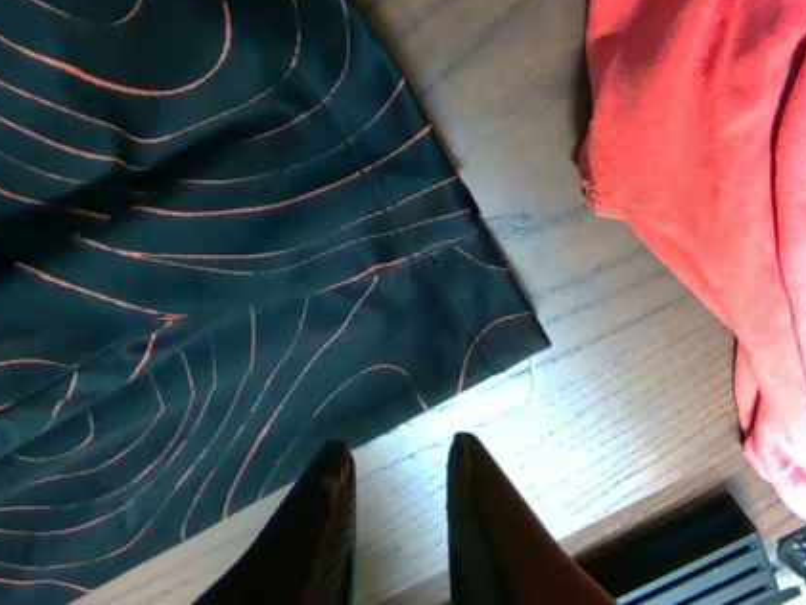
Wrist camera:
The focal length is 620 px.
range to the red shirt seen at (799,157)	161 millimetres
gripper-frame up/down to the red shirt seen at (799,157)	up: 28 millimetres
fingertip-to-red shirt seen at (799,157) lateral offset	right: 105 millimetres
